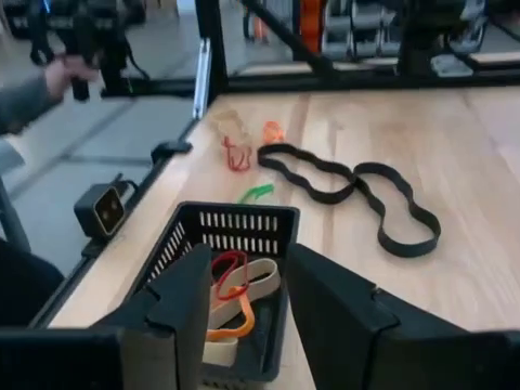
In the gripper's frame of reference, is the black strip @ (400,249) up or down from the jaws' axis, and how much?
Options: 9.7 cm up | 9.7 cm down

9.7 cm down

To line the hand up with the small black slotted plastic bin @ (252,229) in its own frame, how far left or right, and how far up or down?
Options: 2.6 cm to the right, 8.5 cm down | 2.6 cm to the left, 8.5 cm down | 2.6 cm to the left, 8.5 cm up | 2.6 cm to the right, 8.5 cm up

2.6 cm to the right, 8.5 cm down

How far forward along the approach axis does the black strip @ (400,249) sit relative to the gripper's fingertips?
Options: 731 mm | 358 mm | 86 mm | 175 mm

175 mm

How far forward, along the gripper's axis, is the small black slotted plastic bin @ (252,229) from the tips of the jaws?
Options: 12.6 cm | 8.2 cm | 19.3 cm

19.3 cm

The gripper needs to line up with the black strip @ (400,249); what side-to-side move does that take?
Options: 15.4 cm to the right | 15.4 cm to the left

15.4 cm to the right

